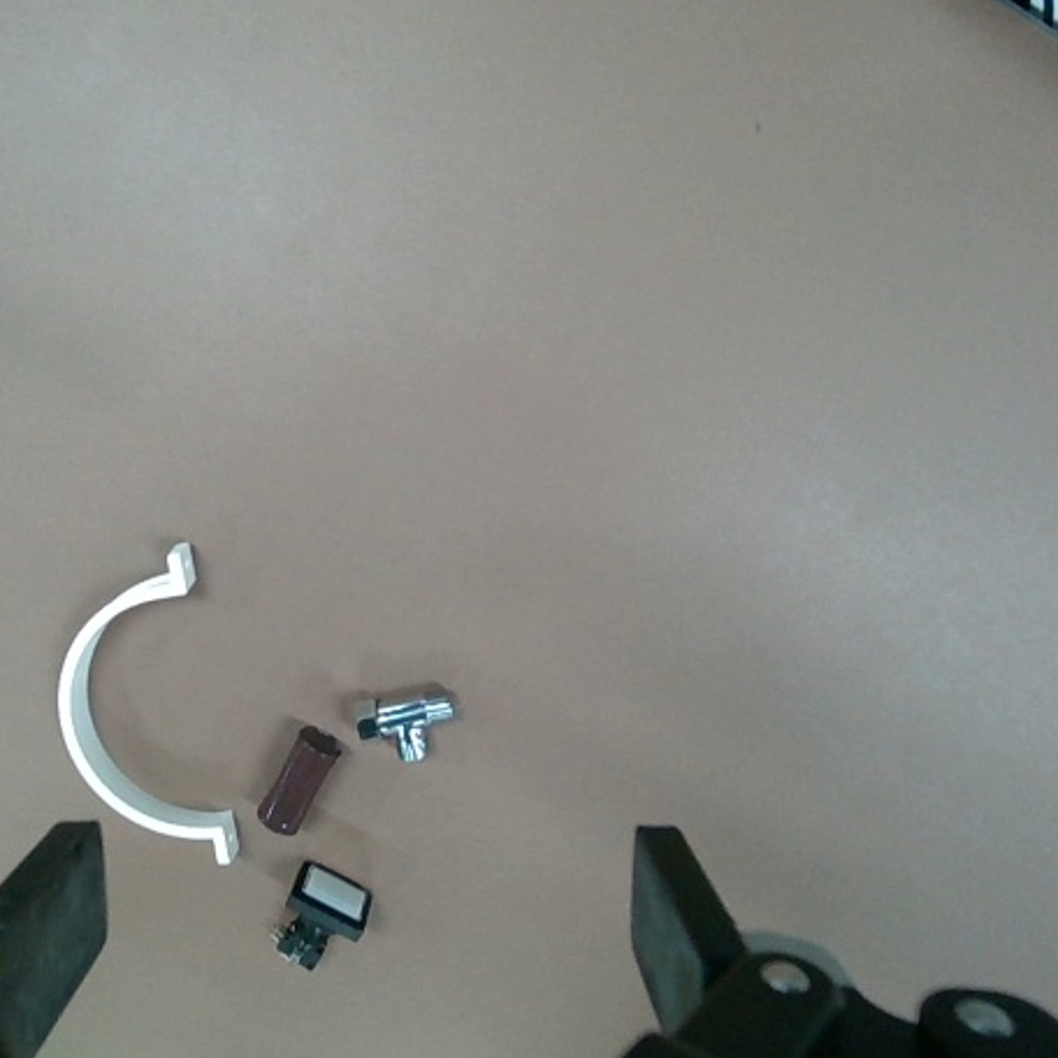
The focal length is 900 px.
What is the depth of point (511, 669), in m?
0.550
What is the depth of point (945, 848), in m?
0.557
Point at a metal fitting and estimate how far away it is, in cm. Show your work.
Location: (400, 718)
Edge pixels: (361, 734), (443, 720)
Size in pixels = √((443 - 361)² + (734 - 720)²) = 83 px
Physical size ≈ 5.1 cm
Distance from the camera = focal length × physical size / size in pixels = 900 × 5.1 / 83 = 55.3 cm
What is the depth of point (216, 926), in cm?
58.7
